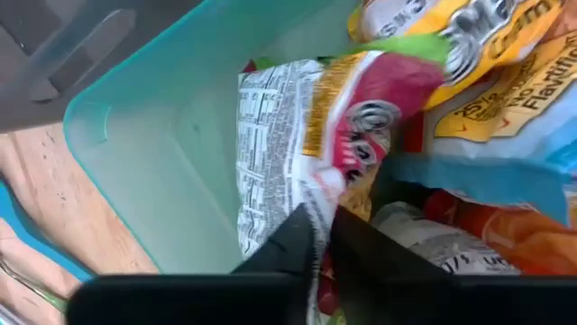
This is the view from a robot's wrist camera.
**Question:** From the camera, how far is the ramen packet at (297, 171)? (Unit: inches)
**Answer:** approx. 3.7in

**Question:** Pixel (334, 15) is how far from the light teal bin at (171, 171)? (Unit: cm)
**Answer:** approx. 13.5cm

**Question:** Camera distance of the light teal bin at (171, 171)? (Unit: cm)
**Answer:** approx. 18.5cm

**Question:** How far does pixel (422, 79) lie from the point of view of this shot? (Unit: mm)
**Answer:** approx. 80mm

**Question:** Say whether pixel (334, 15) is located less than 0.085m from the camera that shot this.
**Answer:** no

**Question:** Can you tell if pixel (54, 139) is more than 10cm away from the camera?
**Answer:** yes

